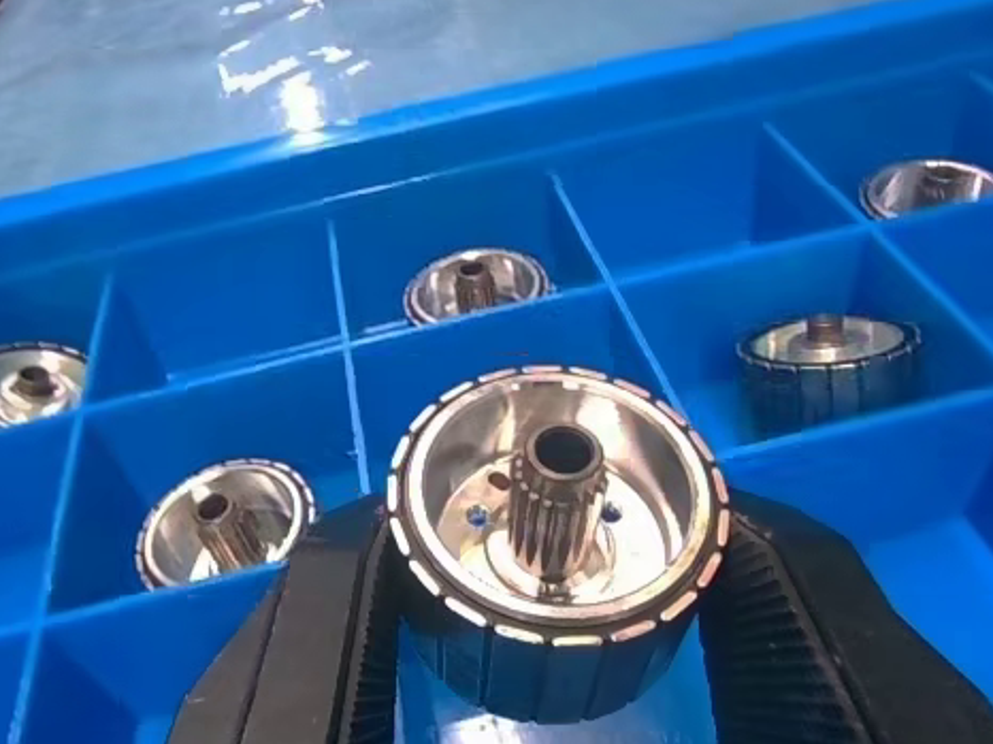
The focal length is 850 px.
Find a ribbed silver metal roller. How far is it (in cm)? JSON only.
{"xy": [557, 499], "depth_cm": 8.3}
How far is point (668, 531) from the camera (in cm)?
9.0
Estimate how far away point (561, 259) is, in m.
0.185
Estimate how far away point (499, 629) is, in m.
0.078
